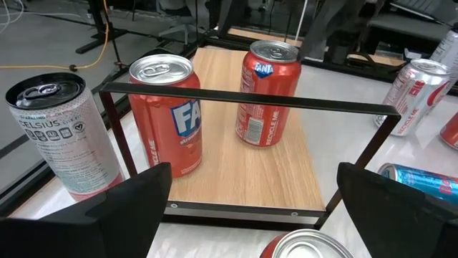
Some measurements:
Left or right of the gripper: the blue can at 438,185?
right
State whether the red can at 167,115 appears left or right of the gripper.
left
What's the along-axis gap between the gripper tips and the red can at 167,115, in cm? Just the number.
9.0
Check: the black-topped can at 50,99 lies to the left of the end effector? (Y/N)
Y
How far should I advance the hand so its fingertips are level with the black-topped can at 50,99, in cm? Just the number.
7.7
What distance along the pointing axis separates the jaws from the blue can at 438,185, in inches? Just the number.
5.6
